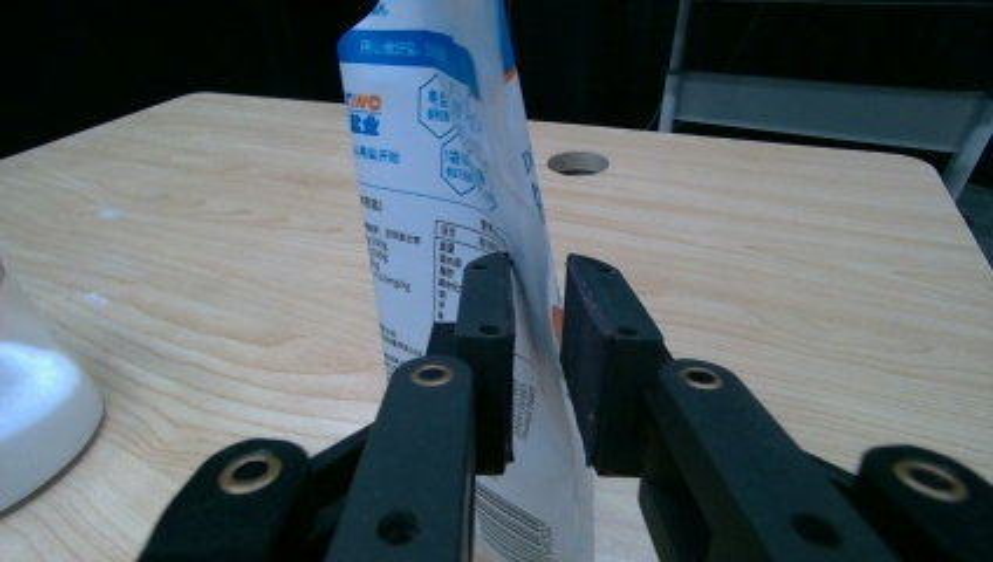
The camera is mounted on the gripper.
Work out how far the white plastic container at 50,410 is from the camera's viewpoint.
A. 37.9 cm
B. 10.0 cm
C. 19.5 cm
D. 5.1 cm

C

